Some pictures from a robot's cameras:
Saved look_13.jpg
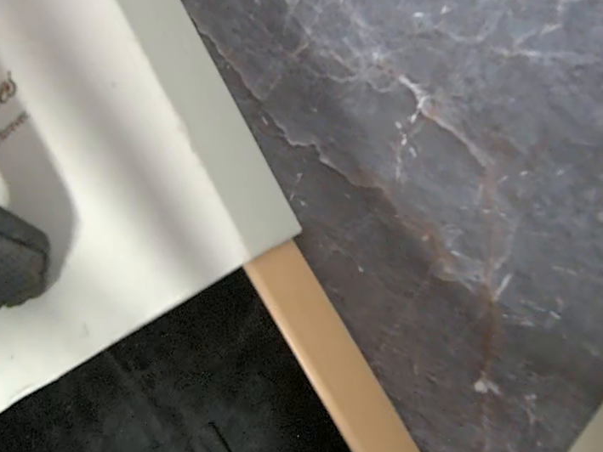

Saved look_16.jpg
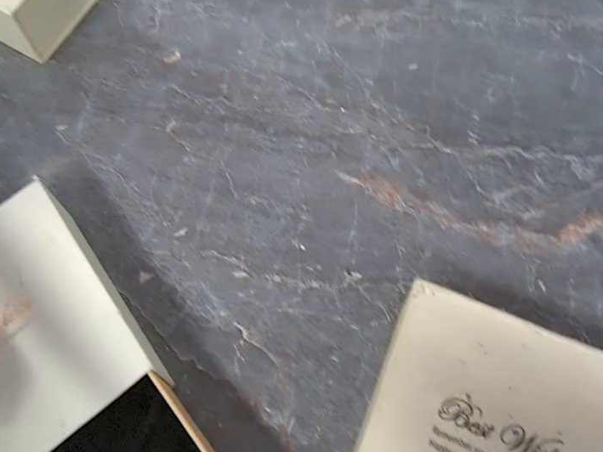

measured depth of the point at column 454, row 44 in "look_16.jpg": 28.8 centimetres
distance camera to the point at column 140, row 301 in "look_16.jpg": 24.2 centimetres
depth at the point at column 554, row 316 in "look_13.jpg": 11.6 centimetres
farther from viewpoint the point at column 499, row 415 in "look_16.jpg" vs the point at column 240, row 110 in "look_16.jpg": the point at column 240, row 110 in "look_16.jpg"
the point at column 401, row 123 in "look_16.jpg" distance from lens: 27.2 centimetres
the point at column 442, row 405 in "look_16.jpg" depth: 19.0 centimetres
